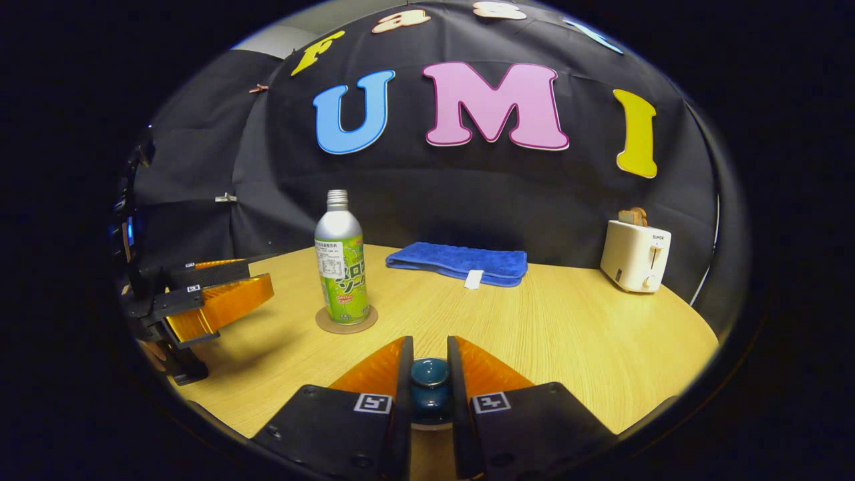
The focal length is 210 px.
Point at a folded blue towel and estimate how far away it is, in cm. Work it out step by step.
Position in the image: (461, 262)
Opposite edges: (386, 259), (526, 272)
Apparent span = sqrt((526 - 386)**2 + (272 - 259)**2) = 141 px
True span ~ 38.3 cm
Depth = focal length * true span / apparent span = 210 * 38.3 / 141 = 57.0 cm
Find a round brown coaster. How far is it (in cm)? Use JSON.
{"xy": [347, 329], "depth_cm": 26.8}
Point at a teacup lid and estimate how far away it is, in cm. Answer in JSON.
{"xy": [429, 374], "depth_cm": 9.3}
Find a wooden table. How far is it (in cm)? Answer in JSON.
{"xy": [568, 334], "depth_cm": 24.9}
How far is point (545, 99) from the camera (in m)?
0.38
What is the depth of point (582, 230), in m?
0.52
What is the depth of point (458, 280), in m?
0.51
